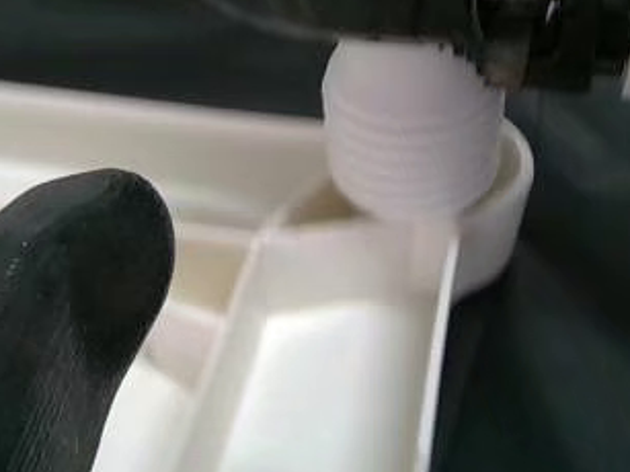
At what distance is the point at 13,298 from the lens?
0.07 metres

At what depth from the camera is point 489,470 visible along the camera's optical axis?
18.4 cm

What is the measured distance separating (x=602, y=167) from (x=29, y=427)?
221 millimetres

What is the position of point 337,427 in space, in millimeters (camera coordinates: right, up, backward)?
(5, -40, -185)

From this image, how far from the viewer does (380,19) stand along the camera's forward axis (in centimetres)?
17.7

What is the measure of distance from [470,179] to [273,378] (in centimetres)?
7.3

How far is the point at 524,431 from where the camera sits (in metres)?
0.19

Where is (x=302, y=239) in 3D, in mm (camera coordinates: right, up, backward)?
(-3, 0, -208)

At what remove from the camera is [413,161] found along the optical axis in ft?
0.69

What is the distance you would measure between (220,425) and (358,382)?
0.03 metres

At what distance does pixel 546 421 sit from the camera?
0.630 ft

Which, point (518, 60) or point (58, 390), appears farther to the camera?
point (518, 60)

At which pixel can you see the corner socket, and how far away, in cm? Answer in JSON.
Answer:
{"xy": [464, 214], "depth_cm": 22.1}

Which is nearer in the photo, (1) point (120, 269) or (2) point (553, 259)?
(1) point (120, 269)

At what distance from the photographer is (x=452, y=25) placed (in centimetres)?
17.3

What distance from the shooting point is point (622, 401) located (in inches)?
7.65

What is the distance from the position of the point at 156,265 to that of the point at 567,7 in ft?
0.37
